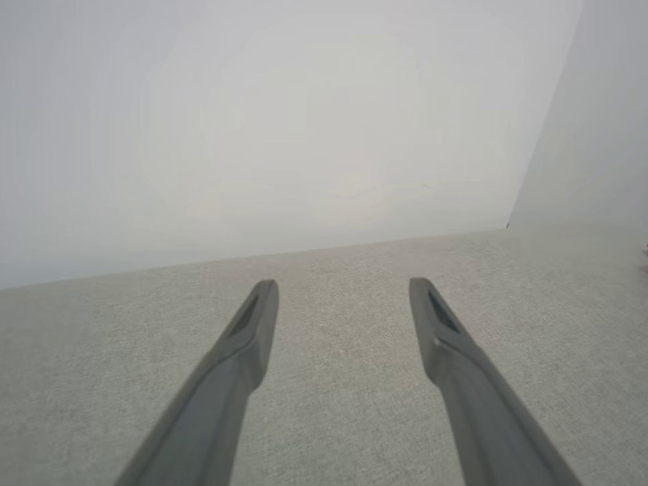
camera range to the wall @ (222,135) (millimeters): 463
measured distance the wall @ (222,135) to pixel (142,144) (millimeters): 100
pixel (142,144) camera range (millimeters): 440
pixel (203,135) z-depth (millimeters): 455
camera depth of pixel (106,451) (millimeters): 212
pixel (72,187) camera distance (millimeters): 442
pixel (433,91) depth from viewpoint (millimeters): 522
